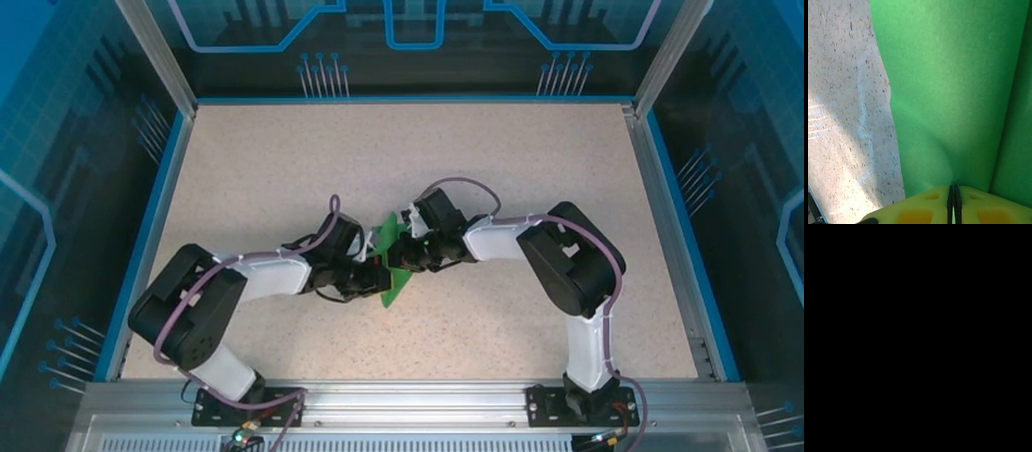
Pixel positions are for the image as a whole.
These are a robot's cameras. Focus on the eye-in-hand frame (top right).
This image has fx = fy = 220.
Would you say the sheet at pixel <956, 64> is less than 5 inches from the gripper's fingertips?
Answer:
Yes.
